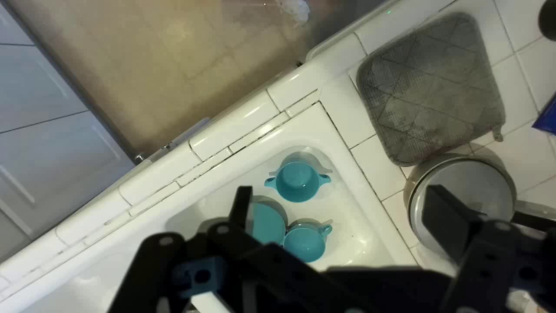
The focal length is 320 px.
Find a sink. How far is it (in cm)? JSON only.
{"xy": [319, 126], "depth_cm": 52.0}
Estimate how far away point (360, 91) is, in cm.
49.6
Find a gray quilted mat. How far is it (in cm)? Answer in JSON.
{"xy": [431, 91], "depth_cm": 48.9}
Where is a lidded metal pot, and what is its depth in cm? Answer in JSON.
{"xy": [481, 184], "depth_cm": 47.3}
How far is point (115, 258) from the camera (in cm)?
69.8
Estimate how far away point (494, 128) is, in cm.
50.6
